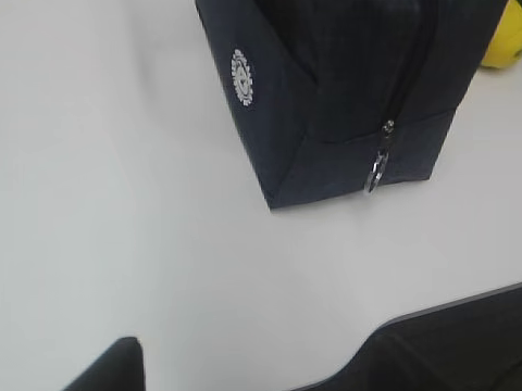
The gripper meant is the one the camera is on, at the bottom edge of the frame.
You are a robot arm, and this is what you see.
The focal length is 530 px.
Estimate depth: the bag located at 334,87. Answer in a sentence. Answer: The camera's distance to the bag located at 334,87 comes out to 0.251 m.
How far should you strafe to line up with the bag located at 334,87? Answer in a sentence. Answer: The arm's lateral step to align the jaws with the bag located at 334,87 is 0.038 m to the right.
